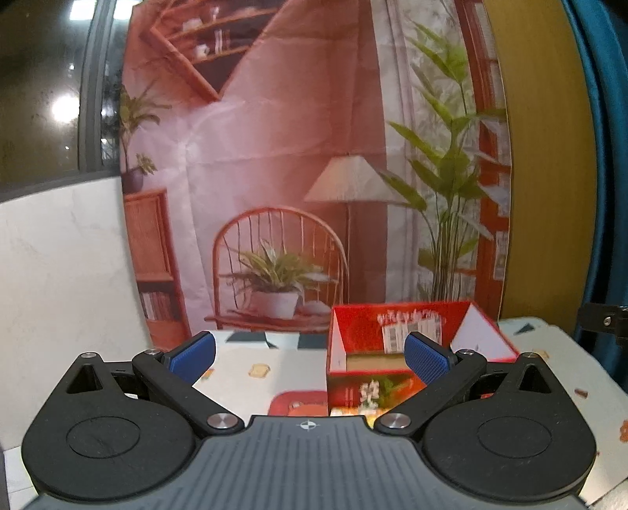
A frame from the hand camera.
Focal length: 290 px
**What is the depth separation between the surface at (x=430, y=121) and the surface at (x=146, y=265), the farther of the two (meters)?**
0.223m

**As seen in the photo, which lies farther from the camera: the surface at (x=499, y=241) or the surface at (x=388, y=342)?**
the surface at (x=499, y=241)

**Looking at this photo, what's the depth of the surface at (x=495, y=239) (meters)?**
0.721m

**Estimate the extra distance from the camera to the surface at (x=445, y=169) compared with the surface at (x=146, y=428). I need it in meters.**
0.637m

